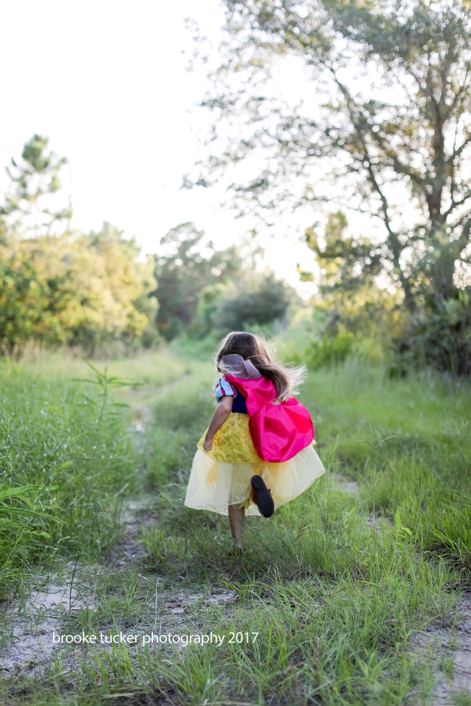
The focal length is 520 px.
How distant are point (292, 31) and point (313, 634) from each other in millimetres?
7758

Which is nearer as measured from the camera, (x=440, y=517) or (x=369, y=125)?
(x=440, y=517)

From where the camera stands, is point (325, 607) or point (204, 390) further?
point (204, 390)

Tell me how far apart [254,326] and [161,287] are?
1007 inches

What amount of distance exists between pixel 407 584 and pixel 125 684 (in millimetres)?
1249

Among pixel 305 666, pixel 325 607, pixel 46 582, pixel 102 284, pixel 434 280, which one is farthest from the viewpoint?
pixel 102 284

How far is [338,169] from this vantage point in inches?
316

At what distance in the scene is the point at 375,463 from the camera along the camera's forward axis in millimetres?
4211

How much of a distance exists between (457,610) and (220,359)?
6.30 feet

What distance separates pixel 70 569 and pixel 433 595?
2.09 m

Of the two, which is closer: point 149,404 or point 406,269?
point 406,269

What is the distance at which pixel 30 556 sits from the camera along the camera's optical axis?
3.18m

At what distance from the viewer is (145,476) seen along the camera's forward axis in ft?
16.4

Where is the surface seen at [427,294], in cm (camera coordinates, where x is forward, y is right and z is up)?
(709, 260, 79)

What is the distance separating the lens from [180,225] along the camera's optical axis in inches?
1870

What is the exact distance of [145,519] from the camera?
13.5 ft

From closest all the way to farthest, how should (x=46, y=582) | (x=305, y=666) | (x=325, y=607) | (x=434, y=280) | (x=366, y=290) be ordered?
(x=305, y=666) → (x=325, y=607) → (x=46, y=582) → (x=434, y=280) → (x=366, y=290)

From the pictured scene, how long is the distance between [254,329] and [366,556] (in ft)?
55.7

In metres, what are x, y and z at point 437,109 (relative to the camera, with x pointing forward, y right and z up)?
(6.91, 2.67, 3.23)

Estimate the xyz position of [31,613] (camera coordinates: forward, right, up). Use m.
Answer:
(2.69, -1.05, -1.34)

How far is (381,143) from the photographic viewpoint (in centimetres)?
762

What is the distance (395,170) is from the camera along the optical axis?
7621 mm

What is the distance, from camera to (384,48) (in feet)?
21.4
